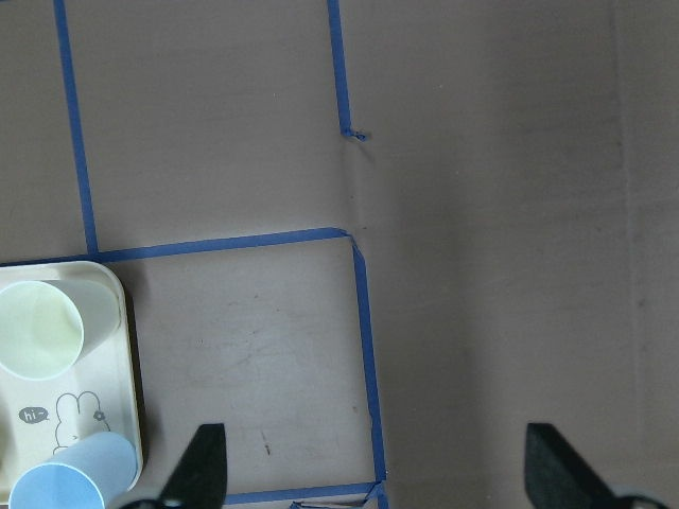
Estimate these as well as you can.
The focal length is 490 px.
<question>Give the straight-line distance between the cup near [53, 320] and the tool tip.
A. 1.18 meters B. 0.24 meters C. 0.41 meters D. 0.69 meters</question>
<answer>C</answer>
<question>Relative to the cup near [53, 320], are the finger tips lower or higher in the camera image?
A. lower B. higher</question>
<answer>A</answer>
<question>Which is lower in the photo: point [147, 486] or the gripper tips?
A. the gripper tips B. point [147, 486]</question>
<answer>B</answer>
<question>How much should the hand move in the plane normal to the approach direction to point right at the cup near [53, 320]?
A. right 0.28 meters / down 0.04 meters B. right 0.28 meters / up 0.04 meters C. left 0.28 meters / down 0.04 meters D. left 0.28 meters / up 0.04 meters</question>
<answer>C</answer>
